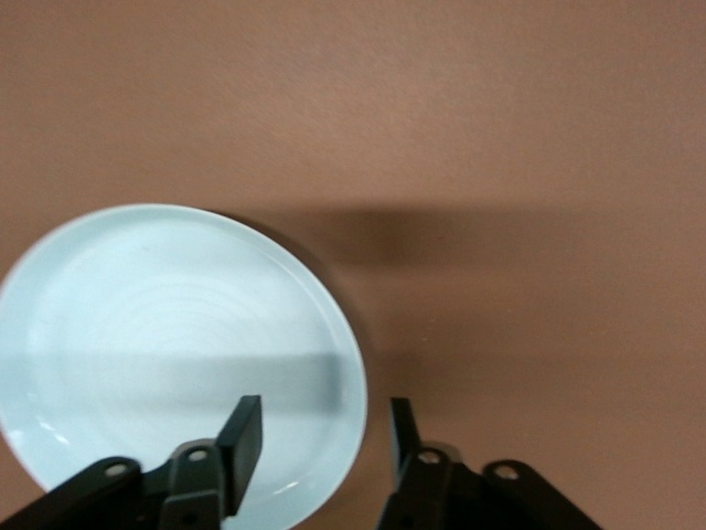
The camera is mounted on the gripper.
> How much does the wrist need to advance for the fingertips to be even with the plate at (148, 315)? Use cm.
5.3 cm
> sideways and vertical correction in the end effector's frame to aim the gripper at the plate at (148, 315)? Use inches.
3.6 in to the left, 1.2 in up
